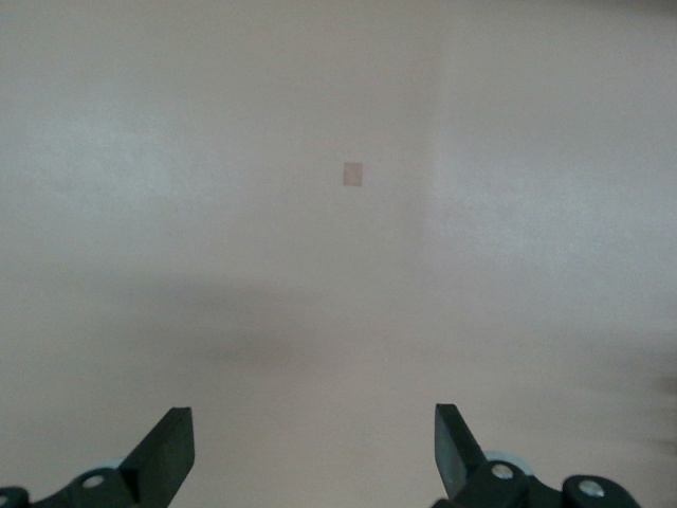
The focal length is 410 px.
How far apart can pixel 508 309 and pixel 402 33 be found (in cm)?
37.0

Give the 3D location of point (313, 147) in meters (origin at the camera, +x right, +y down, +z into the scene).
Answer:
(-0.036, -0.141, 0.522)

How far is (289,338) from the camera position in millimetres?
532

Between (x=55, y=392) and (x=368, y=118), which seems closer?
(x=368, y=118)

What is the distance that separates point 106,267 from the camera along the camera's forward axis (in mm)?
546

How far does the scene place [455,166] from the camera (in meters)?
0.51

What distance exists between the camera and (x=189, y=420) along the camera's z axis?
0.15m

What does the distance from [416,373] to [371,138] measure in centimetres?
30.3

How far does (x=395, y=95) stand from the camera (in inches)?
20.21

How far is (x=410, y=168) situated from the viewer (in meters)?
0.52

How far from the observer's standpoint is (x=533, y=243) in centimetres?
50.7

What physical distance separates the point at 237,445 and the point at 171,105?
456 mm

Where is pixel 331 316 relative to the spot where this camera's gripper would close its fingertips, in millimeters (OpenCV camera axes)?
(-3, 13, 363)

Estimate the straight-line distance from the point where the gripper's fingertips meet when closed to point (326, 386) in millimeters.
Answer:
381

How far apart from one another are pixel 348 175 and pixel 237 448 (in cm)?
38.7

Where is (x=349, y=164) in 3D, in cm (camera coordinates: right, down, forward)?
(1.0, -11.9, 52.0)

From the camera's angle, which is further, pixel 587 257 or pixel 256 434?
pixel 256 434

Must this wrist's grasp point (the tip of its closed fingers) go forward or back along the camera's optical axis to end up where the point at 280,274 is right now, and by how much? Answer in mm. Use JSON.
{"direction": "forward", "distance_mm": 366}

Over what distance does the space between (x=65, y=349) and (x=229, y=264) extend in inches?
10.19

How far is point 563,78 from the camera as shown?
0.50 meters

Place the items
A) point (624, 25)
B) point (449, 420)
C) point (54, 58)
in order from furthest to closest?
point (54, 58), point (624, 25), point (449, 420)

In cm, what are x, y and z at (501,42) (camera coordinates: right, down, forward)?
(19.8, -26.6, 50.2)

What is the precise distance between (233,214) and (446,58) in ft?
1.09

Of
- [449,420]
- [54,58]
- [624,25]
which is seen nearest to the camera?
[449,420]

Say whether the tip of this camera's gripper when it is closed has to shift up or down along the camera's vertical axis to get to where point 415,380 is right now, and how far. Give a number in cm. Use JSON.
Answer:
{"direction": "down", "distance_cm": 9.3}

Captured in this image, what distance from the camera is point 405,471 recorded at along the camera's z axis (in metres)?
0.53

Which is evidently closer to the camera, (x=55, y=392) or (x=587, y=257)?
(x=587, y=257)
